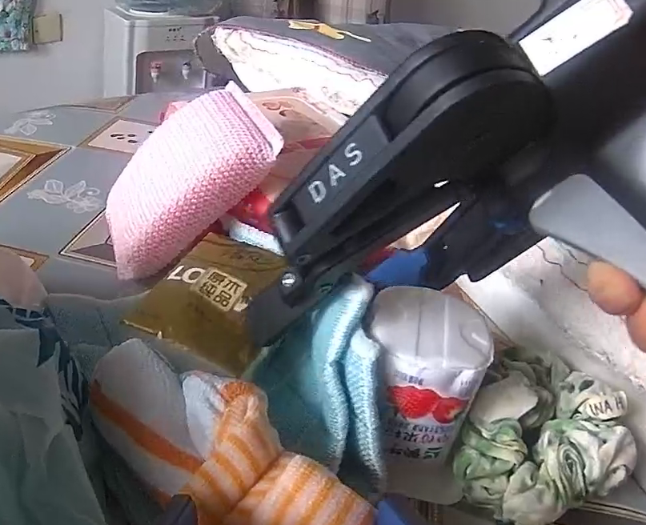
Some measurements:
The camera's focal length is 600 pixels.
[INFO] depth at the green-white scrunched cloth: 211 millimetres
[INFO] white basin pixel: white basin not found
